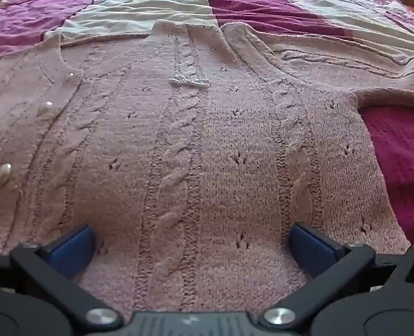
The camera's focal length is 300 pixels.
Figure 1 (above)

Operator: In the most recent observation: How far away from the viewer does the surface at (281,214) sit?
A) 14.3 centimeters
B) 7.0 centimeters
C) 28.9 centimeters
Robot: A) 14.3 centimeters
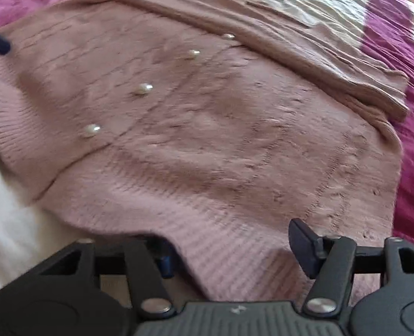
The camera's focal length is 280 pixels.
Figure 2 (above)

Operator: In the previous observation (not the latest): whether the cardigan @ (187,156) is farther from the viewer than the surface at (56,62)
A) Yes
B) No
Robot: B) No
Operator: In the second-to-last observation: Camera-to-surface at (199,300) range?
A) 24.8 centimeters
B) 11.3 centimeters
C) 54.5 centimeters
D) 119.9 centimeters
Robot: B) 11.3 centimeters
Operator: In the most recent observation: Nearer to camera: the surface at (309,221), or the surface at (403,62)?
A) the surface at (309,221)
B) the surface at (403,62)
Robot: A) the surface at (309,221)
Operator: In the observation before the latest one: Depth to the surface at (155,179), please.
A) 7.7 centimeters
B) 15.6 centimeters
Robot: B) 15.6 centimeters
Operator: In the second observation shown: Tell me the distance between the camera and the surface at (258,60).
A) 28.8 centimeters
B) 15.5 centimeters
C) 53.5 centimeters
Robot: A) 28.8 centimeters
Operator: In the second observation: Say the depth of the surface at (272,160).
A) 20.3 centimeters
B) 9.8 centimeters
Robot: A) 20.3 centimeters
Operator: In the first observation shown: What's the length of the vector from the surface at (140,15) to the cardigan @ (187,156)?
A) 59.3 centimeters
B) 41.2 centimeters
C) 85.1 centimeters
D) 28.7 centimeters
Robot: B) 41.2 centimeters
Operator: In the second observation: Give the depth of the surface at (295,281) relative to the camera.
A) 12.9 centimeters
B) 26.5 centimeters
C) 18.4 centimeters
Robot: A) 12.9 centimeters
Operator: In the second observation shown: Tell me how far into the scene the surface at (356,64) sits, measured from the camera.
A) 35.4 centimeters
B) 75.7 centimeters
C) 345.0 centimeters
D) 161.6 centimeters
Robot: A) 35.4 centimeters
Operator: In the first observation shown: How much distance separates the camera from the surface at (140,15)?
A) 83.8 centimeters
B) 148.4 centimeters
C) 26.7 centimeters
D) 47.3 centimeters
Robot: D) 47.3 centimeters
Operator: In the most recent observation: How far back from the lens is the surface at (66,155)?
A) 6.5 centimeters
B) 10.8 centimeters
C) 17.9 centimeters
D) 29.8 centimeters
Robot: C) 17.9 centimeters
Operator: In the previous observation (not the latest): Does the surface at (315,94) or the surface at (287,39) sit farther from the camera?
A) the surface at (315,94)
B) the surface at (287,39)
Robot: B) the surface at (287,39)
